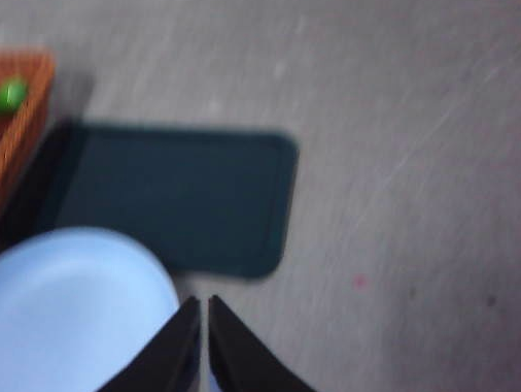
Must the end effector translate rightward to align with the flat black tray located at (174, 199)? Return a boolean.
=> false
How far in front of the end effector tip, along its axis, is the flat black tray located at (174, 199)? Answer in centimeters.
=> 29.5 cm
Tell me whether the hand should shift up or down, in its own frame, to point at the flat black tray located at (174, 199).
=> down
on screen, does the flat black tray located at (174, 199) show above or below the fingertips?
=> above
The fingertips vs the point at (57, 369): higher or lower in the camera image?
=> higher
